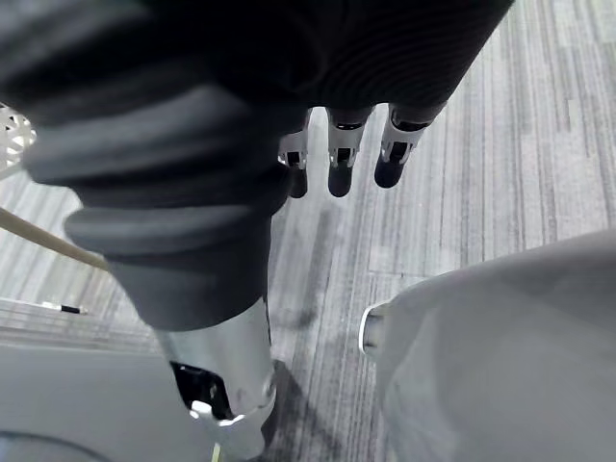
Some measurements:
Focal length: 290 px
> Estimate the distance from the camera to the point at (484, 155). Give it in cm. Round it.
approx. 54 cm
> does the point at (591, 314) sit closer to the lens than the point at (354, 363) does
True or false?
true
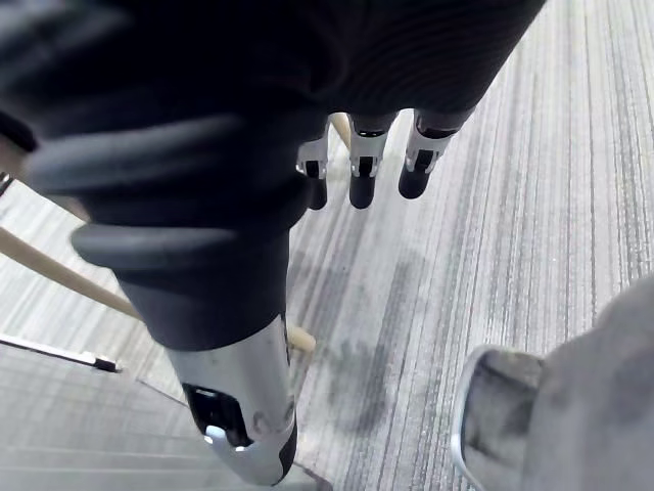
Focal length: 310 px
> Estimate the distance from the camera to the point at (511, 226). Give it in cm. Round it.
approx. 40 cm
> does the point at (530, 195) sit closer to the lens than the point at (301, 153) does
True or false?
false
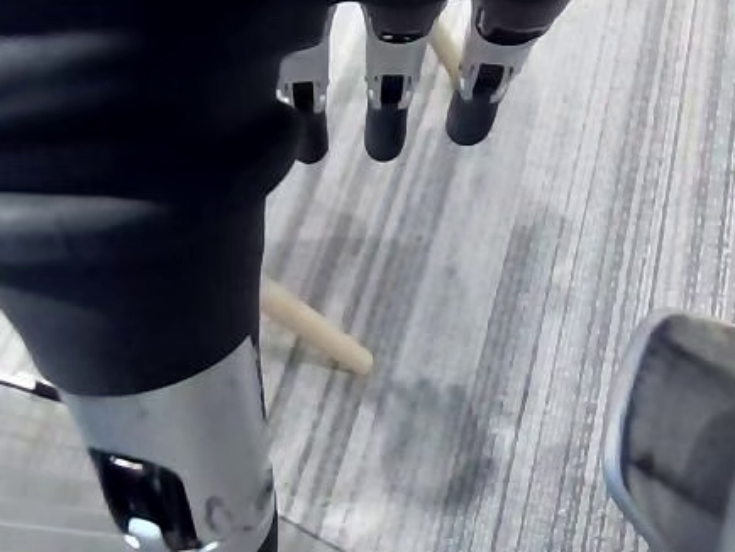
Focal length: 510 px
> Estimate the distance from the camera to the point at (265, 452). Give it in cm. Round it.
approx. 7 cm
> does the point at (458, 132) sit closer to the lens than the point at (696, 60) does
True or false?
true
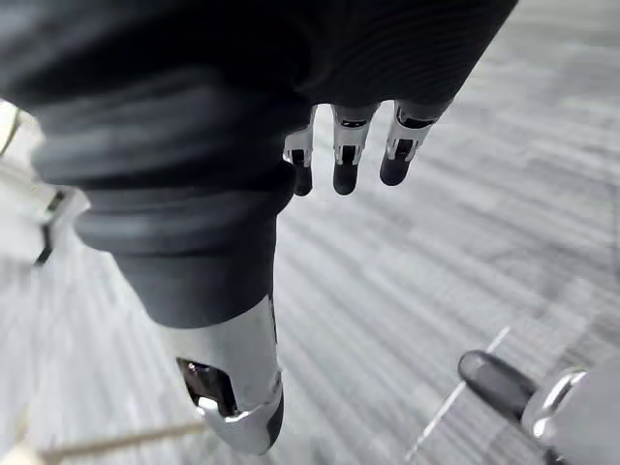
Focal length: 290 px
> Estimate the distance from the camera to the point at (203, 138). Give it in cm. Round it.
approx. 4 cm
> does the point at (303, 403) sit closer to the lens than the point at (44, 70) does
True or false?
false
